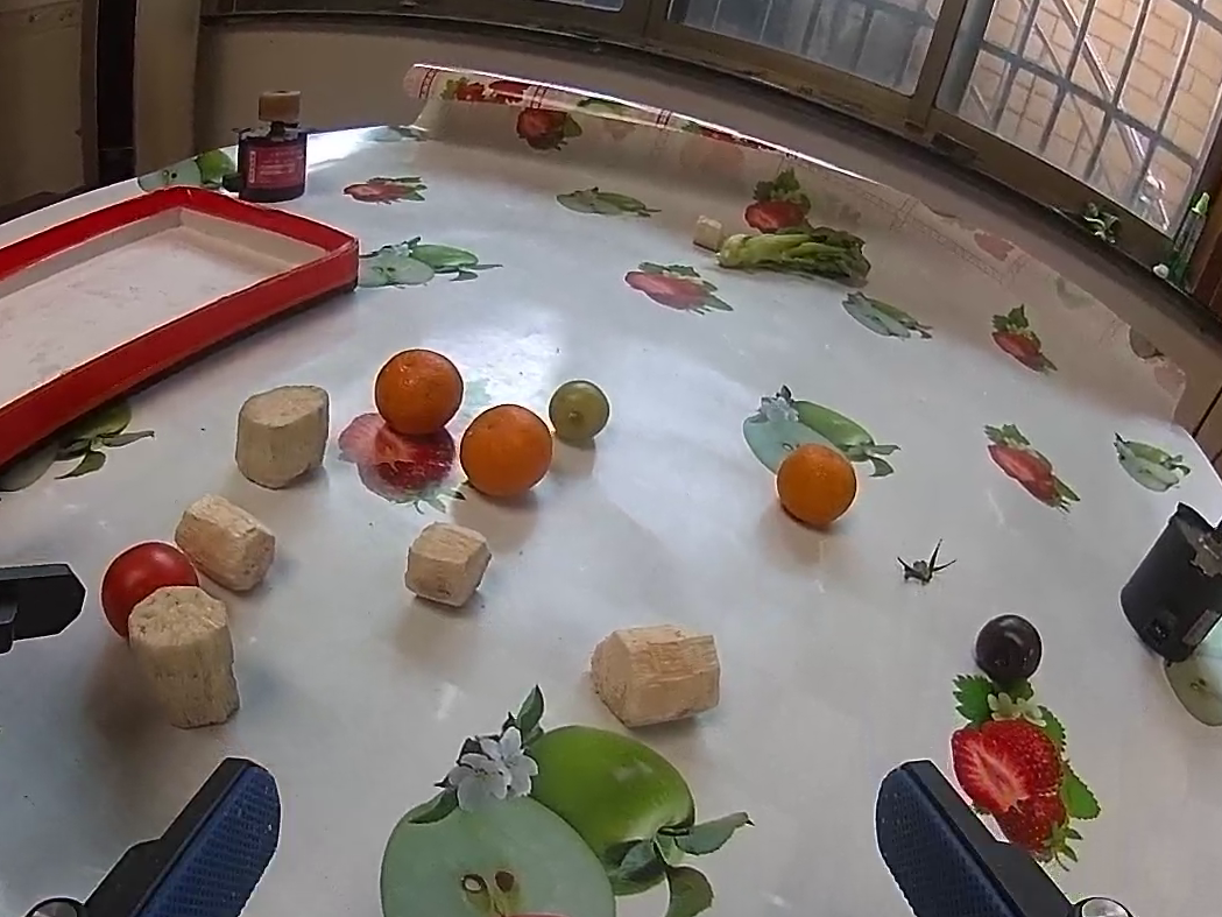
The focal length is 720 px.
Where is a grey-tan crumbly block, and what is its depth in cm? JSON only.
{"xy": [657, 672], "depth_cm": 19.4}
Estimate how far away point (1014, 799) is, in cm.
20.7
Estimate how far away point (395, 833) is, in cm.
16.9
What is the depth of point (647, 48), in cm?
118.7
